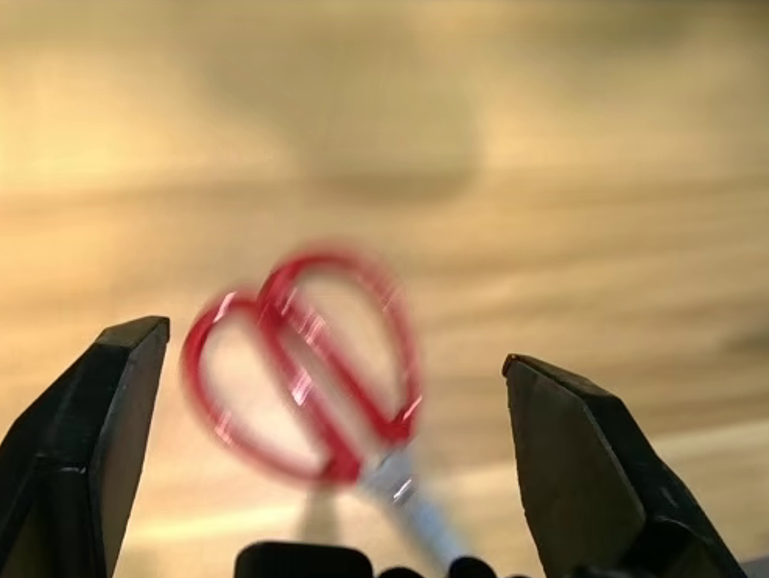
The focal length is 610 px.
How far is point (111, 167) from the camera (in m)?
0.24
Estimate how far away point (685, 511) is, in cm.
7.6
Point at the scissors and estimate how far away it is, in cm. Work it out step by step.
Position in the image: (277, 309)
Edges: (228, 446), (420, 399)
Size in pixels = √((420 − 228)² + (446 − 399)²) = 198 px
Physical size ≈ 7.2 cm
Distance = focal length × physical size / size in pixels = 610 × 7.2 / 198 = 22.2 cm
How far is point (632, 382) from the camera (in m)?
0.23
